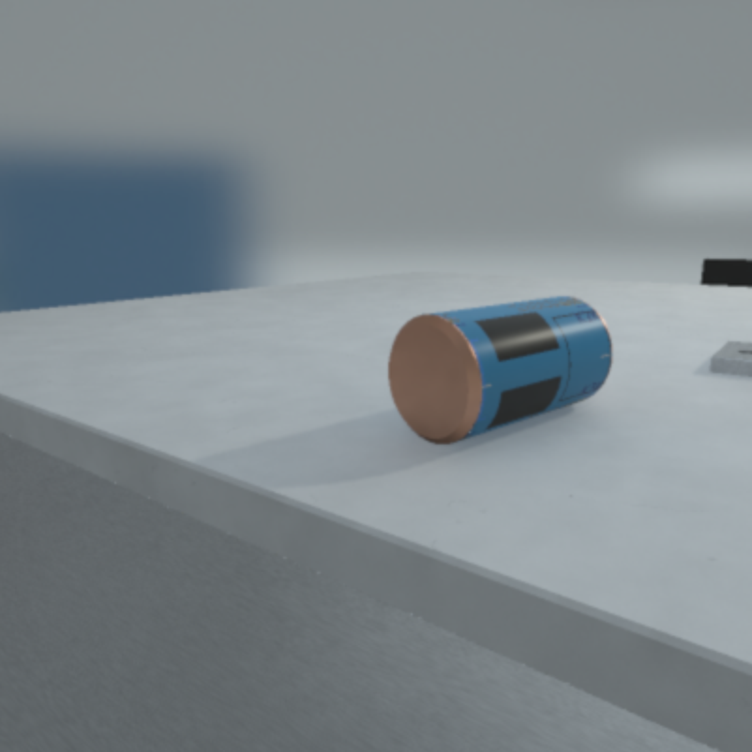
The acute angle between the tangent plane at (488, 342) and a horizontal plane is 50°.
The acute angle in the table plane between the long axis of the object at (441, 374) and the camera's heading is 51°.
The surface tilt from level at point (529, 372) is 84°.
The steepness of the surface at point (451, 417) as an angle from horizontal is 89°.
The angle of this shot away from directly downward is 77°.
